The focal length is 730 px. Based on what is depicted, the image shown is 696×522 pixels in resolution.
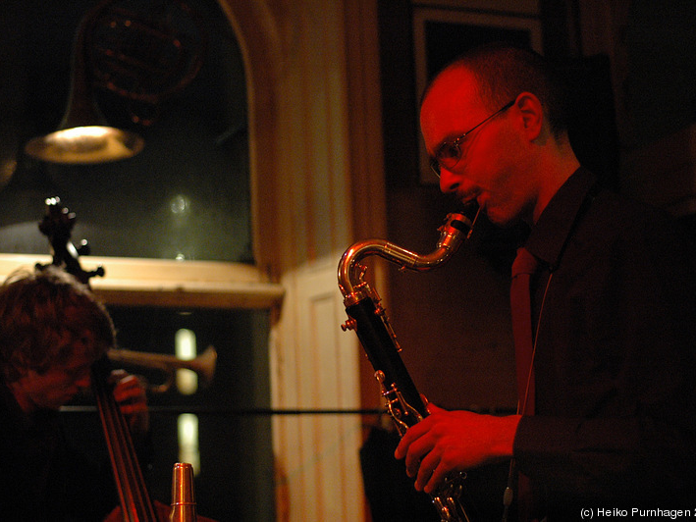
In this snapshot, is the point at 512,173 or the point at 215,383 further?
the point at 215,383

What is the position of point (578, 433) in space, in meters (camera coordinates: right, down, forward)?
(0.35, 0.26, 1.12)

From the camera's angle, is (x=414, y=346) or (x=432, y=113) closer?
(x=432, y=113)

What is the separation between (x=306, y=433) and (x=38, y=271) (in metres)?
1.27

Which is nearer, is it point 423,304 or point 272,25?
point 423,304

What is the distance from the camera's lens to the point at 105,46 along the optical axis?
3.07 metres

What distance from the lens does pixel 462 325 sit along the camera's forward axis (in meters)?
2.81

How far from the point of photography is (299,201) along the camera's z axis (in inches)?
124

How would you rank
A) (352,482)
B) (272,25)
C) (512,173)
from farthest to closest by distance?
(272,25), (352,482), (512,173)

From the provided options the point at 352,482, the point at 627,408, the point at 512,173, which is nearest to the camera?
the point at 627,408

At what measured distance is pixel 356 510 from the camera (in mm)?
2687

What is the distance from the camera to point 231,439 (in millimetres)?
3107

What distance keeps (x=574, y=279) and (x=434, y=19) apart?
201 cm

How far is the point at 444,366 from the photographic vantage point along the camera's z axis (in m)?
2.75

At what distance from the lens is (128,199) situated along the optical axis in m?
3.09

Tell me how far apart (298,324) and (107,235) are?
34.4 inches

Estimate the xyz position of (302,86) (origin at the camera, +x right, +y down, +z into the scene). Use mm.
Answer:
(-196, -757, 3186)

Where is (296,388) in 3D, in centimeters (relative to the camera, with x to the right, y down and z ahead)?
(-21, 53, 307)

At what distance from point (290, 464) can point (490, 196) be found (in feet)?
6.39

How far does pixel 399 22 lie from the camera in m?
2.95

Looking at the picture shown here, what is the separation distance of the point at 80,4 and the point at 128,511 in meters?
2.27

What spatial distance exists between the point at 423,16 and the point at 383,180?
0.71 m

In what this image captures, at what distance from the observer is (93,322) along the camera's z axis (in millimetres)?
1994
